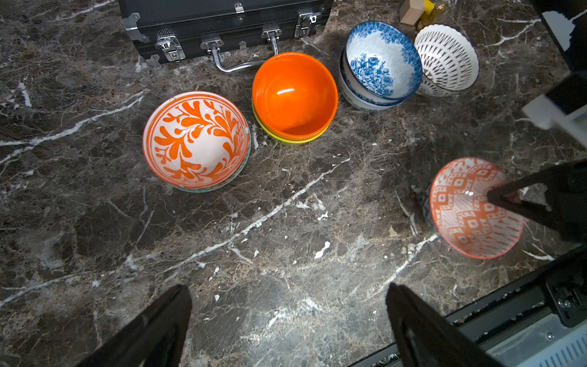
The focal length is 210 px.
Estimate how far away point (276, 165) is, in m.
0.309
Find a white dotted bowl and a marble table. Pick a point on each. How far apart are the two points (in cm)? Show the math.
White dotted bowl: pixel (447, 60), depth ≈ 34.9 cm
Marble table: pixel (95, 222), depth ≈ 26.3 cm
Gap across the image ≈ 57.1 cm
Depth gap = 34.9 - 26.3 = 8.6 cm
Distance = √(gap across the image² + depth gap²) = √(57.1² + 8.6²) = 57.7 cm
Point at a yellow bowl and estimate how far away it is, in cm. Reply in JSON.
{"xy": [285, 140], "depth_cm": 26.3}
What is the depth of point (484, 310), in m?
0.303
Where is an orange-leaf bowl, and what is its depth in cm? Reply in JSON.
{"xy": [194, 139], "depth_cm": 27.4}
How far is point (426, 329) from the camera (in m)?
0.071
